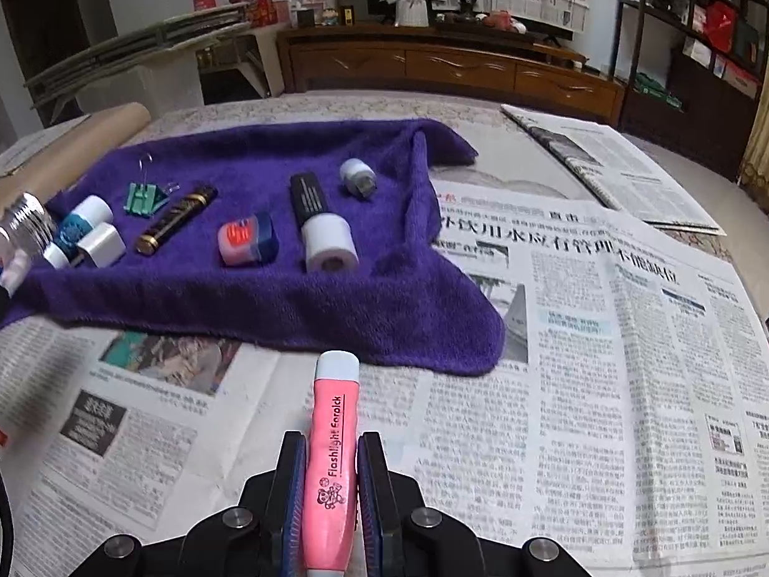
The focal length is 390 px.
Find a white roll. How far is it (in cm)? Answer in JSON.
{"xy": [329, 242], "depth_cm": 19.8}
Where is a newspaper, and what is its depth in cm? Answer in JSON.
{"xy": [613, 169], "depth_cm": 30.4}
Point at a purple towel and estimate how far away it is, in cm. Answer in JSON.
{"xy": [409, 307], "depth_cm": 17.0}
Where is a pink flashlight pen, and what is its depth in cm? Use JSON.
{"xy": [329, 497], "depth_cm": 10.9}
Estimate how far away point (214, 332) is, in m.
0.201
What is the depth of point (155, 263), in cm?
24.8
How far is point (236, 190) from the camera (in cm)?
29.6
